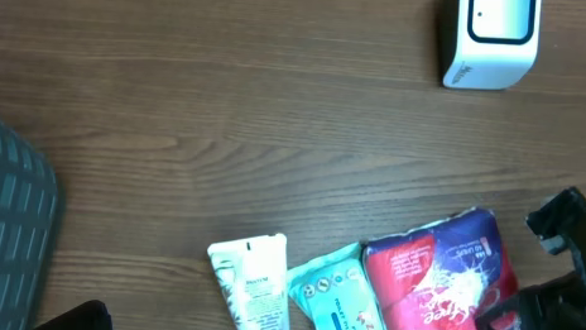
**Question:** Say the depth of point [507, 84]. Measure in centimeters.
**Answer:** It's 45.0 cm away.

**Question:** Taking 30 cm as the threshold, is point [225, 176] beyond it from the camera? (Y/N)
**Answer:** Y

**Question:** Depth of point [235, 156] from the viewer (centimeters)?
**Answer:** Approximately 43.9 cm.

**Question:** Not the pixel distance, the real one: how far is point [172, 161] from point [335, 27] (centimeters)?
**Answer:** Somewhere around 23.9 cm.

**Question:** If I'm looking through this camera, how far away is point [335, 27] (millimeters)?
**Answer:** It's 482 mm away.

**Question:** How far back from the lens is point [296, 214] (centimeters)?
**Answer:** Estimated at 42.6 cm.

